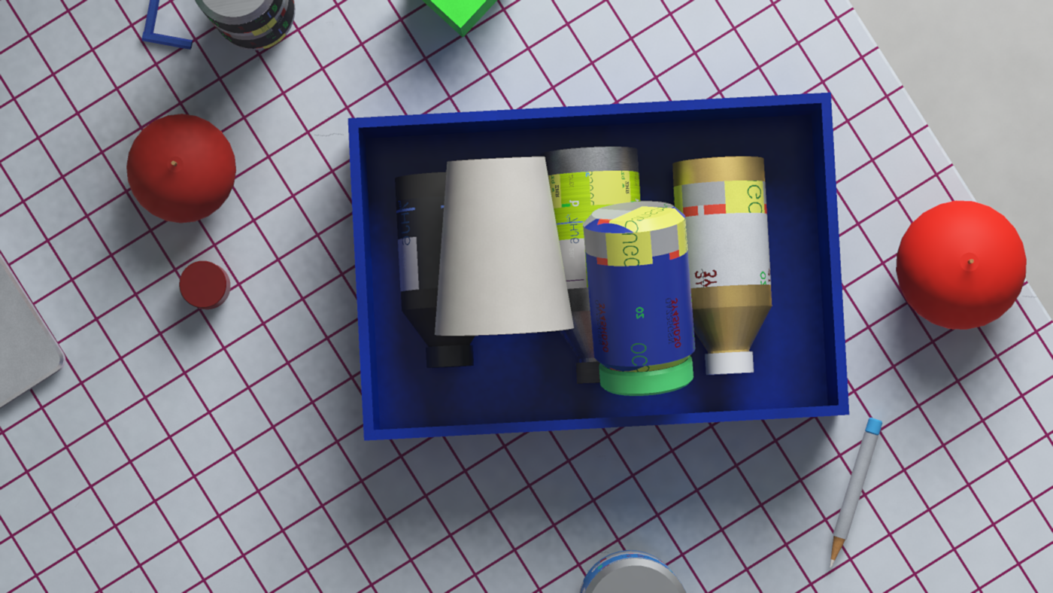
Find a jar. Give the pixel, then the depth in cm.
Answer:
[640,297], 180.9 cm

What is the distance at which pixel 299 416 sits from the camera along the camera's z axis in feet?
6.340

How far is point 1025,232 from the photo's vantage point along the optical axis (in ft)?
8.698

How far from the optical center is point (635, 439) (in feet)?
6.333

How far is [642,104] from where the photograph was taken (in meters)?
1.864

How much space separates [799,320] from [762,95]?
6.18 inches

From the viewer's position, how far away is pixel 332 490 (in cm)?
193.0

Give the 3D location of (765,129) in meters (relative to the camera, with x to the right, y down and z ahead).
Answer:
(0.154, -0.107, 1.935)

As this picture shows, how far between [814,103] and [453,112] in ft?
0.733

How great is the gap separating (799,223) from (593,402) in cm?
17.5

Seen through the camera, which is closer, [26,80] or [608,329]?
[608,329]

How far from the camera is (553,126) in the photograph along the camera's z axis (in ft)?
6.315

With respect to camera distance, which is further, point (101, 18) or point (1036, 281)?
point (1036, 281)

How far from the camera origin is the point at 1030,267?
2650mm

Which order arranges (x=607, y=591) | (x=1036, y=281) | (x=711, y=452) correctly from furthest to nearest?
1. (x=1036, y=281)
2. (x=711, y=452)
3. (x=607, y=591)

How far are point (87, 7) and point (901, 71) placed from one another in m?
0.942

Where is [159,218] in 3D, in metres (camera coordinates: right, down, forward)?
(-0.237, -0.050, 1.938)

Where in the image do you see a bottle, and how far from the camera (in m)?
(726, 255), 1.874 m

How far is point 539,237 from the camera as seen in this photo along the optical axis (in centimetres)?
181.5
